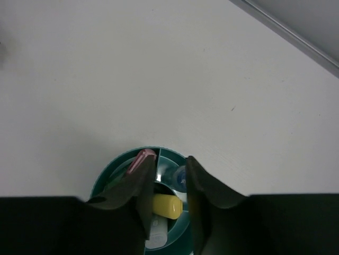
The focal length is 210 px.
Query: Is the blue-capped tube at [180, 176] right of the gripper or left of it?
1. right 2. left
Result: 1
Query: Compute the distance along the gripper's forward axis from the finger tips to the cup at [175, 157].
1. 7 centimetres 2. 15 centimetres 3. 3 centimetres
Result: 1
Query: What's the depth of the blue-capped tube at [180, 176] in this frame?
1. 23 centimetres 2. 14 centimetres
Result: 1
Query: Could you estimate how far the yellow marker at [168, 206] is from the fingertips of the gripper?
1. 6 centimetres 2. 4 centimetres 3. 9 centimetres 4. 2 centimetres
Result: 3
